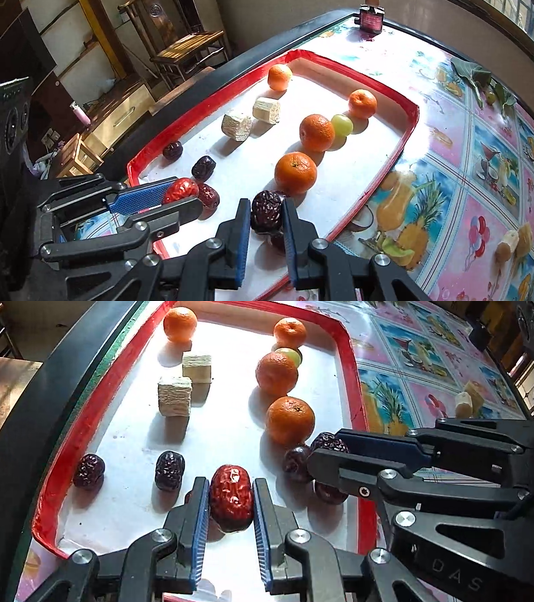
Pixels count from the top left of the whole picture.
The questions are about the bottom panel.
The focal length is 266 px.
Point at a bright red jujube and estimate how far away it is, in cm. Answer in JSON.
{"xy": [231, 499], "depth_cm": 11.5}
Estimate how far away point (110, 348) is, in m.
0.255
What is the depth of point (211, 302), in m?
0.299
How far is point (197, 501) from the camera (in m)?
0.105
